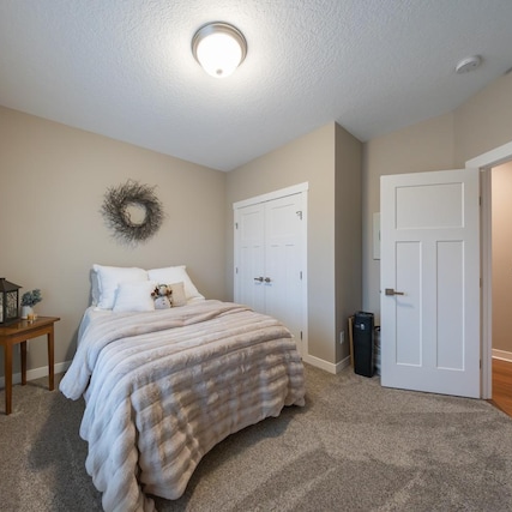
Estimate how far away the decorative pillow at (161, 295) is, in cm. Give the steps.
Edge pixels: (161, 283), (161, 309)
Real size ≈ 24.3 cm
Size in the image = 309 - 283 = 26 px
Focal length ≈ 260 px
Distance = focal length · real size / size in the image = 260 · 24.3 / 26 = 243.0 cm
